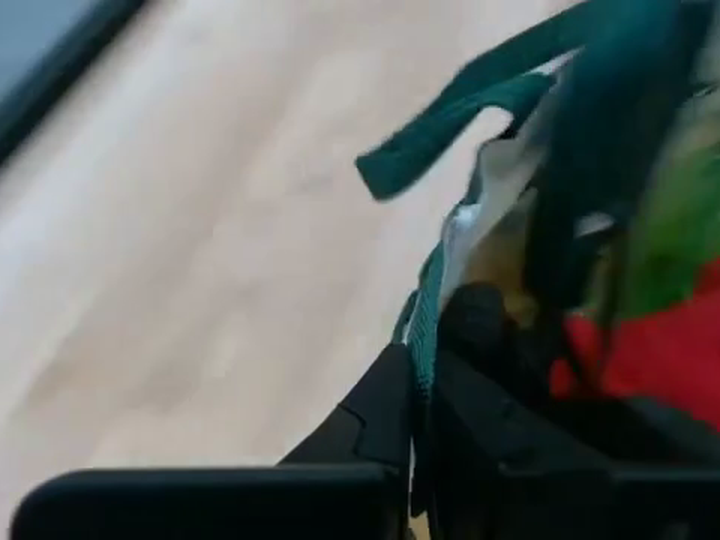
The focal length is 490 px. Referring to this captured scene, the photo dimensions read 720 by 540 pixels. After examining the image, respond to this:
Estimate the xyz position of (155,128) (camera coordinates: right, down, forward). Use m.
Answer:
(-0.140, -0.097, 0.331)

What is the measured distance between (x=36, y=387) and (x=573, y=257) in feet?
0.85

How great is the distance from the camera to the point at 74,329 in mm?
261

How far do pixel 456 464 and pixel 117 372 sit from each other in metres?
0.23

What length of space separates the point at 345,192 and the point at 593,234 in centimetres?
18.9

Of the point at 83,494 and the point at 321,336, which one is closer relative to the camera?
the point at 83,494

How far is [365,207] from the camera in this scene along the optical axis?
291 mm

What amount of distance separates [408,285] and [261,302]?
0.08 meters

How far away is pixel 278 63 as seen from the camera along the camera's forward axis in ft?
1.17

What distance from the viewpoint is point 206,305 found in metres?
0.26

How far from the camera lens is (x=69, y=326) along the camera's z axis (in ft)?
0.86

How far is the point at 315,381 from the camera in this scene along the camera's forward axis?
0.789 ft

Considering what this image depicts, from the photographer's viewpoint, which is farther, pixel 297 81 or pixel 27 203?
pixel 297 81

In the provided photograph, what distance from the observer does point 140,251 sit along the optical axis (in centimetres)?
28.3

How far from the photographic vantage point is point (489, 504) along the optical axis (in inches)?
2.36

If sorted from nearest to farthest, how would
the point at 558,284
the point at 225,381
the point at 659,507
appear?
the point at 659,507 < the point at 558,284 < the point at 225,381

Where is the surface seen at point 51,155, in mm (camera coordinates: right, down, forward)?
(-206, -77, 323)
